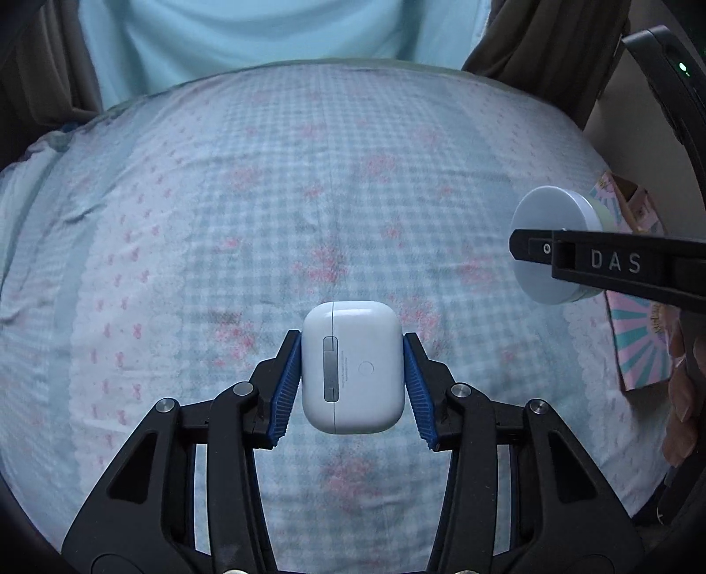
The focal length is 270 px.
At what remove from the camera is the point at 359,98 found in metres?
0.395

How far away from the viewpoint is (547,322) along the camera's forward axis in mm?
246

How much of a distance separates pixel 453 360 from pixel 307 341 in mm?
169

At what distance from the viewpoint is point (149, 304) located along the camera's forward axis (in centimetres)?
21.6

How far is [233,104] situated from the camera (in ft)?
1.236

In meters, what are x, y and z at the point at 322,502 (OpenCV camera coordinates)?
(-0.025, 0.184, 0.157)

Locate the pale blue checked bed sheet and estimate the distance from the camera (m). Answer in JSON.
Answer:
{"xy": [221, 221], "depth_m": 0.267}

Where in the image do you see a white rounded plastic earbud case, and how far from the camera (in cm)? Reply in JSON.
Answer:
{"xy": [353, 367], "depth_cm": 10.0}

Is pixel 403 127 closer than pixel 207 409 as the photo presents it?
No

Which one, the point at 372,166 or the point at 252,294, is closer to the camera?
the point at 252,294

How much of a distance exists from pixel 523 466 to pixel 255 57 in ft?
3.169

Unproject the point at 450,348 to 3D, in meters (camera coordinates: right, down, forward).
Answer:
(0.088, 0.070, 0.229)

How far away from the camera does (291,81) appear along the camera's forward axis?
41.3 cm

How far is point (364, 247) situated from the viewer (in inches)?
10.52

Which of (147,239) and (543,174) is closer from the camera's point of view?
(147,239)

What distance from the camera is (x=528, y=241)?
0.134 m

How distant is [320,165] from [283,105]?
173 millimetres

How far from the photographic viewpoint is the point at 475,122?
0.400 meters

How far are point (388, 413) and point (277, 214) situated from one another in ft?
0.767
